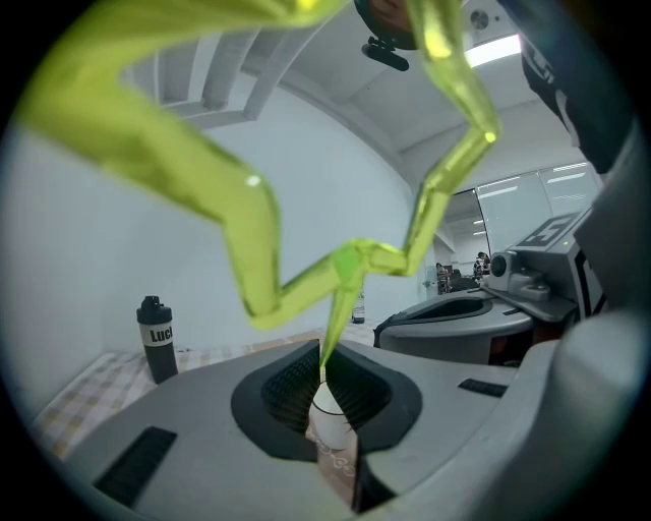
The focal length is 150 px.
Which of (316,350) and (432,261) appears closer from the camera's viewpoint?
(316,350)

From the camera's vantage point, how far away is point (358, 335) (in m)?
0.620

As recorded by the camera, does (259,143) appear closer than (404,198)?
Yes

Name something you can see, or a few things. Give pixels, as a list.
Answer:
- cup [332, 417]
- big star [243, 203]

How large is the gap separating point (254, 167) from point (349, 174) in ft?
2.481

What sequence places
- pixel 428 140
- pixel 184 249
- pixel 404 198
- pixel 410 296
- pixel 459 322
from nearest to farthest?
pixel 459 322, pixel 184 249, pixel 410 296, pixel 404 198, pixel 428 140

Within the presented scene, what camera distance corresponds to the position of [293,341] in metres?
0.578

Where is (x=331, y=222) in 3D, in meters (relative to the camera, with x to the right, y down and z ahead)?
(0.030, -0.228, 0.910)

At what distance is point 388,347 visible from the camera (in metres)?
0.104

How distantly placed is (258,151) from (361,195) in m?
0.828

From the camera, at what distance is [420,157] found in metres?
2.399

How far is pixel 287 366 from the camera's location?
0.066m

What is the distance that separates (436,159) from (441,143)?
353 millimetres

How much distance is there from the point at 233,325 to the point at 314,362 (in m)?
0.572

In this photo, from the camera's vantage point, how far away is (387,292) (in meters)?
1.245

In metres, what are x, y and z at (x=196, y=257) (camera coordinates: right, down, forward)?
(-0.469, -0.008, 0.460)

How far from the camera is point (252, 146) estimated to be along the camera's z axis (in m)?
0.633

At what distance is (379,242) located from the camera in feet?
4.123
